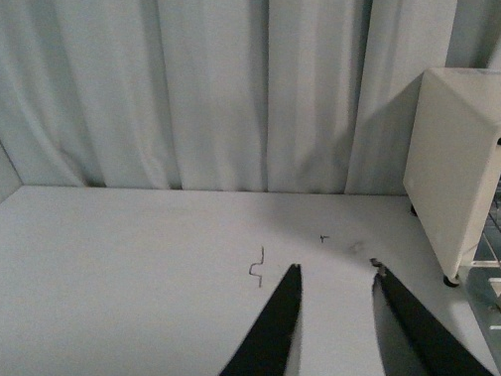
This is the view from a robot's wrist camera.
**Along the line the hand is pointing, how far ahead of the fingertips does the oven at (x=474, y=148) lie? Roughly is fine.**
10 inches

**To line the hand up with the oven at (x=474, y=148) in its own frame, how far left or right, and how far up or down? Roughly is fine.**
Right by 6 inches, down by 3 inches

